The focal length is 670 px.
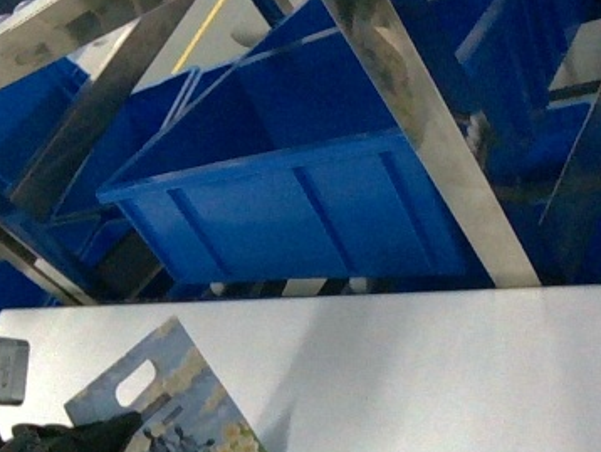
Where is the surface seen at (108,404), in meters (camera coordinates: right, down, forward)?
(-0.135, 0.125, 0.453)

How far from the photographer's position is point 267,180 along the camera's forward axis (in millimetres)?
691

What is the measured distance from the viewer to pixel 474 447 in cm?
47.0

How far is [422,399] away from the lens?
20.53 inches

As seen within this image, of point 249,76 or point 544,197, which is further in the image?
point 249,76

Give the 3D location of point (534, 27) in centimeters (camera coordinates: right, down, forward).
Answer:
(27.1, -22.8, 82.2)

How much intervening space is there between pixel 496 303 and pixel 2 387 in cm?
37.5

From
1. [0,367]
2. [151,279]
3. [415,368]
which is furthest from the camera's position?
[151,279]

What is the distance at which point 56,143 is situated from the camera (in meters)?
0.960

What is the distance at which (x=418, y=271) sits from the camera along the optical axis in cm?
68.1

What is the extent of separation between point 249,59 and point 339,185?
0.427 m

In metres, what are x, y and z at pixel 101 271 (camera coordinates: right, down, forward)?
(-0.297, 0.068, 0.986)

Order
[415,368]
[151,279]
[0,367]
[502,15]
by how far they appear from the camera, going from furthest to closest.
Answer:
[151,279]
[502,15]
[415,368]
[0,367]

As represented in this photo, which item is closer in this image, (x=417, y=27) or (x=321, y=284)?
(x=417, y=27)

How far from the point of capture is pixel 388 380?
0.551 meters

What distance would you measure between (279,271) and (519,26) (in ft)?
1.255

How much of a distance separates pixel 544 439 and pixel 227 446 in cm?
23.4

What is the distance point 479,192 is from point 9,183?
28.85 inches

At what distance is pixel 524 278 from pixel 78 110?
695mm

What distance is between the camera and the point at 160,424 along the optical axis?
0.476 metres

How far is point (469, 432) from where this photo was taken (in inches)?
18.93

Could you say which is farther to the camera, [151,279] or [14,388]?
[151,279]

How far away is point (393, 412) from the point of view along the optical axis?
525 millimetres
